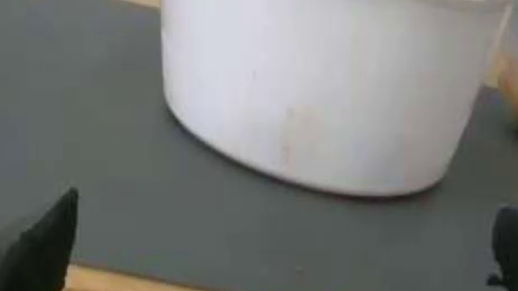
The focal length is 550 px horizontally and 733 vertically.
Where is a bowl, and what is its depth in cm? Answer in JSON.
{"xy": [325, 59], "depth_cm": 26.8}
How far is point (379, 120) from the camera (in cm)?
27.9
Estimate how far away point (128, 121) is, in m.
0.32
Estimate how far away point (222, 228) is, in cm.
25.1
